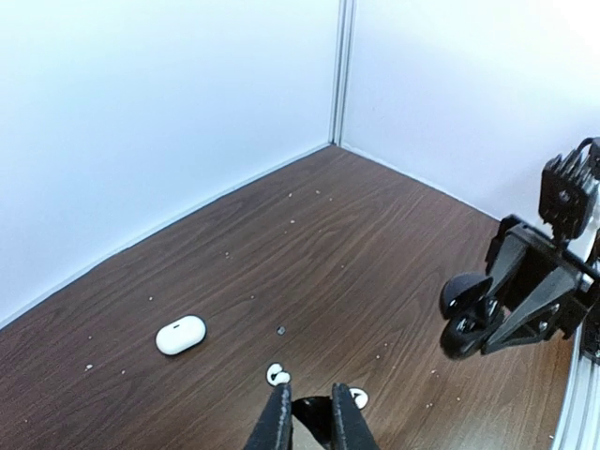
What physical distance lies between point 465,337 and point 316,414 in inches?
4.40

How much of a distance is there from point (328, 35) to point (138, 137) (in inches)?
20.34

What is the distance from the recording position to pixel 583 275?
0.549ft

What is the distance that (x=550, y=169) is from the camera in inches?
5.63

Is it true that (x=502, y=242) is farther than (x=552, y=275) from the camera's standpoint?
Yes

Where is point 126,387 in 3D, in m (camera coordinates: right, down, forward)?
(-0.224, 0.188, 0.314)

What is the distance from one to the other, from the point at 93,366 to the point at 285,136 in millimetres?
620

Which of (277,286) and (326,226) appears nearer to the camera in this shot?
(277,286)

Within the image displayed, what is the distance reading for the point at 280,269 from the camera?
483 millimetres

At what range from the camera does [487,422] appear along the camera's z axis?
0.296 meters

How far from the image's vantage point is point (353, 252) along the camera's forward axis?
518mm

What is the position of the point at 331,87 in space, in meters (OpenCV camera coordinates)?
(0.062, -0.390, 0.774)

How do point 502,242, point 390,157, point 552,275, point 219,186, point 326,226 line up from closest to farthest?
point 552,275 < point 502,242 < point 326,226 < point 219,186 < point 390,157

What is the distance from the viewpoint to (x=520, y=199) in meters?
0.602

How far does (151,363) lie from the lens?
345 millimetres

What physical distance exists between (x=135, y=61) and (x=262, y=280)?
39.7 centimetres

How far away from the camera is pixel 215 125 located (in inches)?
22.28

